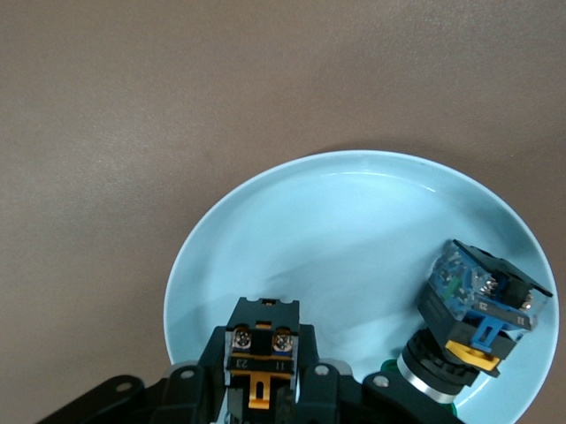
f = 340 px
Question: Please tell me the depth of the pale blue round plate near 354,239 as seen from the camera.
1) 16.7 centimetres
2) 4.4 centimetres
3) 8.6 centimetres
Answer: 1

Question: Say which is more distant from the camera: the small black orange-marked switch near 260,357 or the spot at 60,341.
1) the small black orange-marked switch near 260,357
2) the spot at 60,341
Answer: 2

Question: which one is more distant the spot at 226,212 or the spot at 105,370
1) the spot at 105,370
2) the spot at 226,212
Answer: 1

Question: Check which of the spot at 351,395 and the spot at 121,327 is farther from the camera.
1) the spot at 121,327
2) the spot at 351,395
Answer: 1

